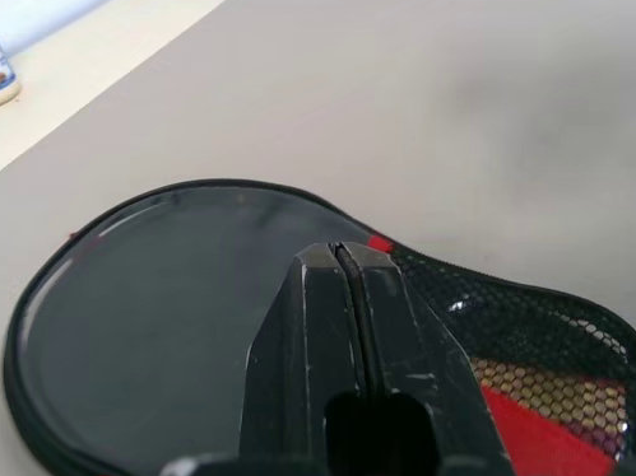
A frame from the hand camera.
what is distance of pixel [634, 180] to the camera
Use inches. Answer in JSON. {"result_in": 11.2}
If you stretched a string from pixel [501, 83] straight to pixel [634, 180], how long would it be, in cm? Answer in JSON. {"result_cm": 12.9}
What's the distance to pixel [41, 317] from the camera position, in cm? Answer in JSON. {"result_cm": 23.1}
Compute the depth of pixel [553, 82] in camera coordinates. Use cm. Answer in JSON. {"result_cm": 36.7}
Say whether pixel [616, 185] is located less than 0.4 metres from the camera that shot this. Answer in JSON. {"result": true}
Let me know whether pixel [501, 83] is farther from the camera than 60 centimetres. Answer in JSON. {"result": false}
